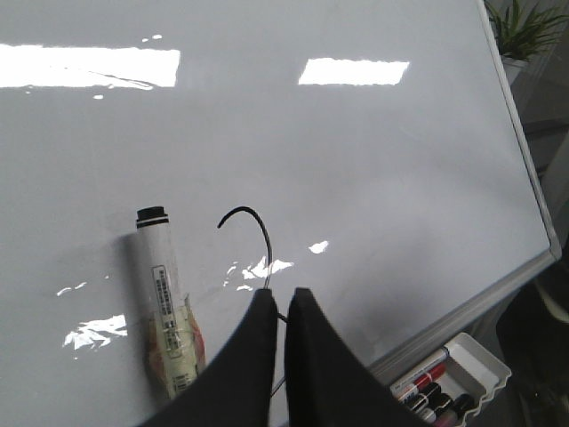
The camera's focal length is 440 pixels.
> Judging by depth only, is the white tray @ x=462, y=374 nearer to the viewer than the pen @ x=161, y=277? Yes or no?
no
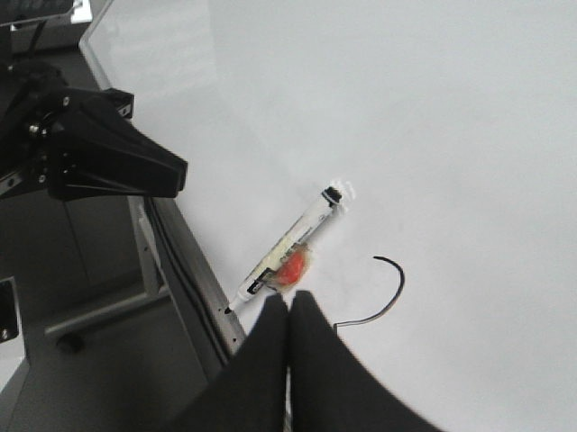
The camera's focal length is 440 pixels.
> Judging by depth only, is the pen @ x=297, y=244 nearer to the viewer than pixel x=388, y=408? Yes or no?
no
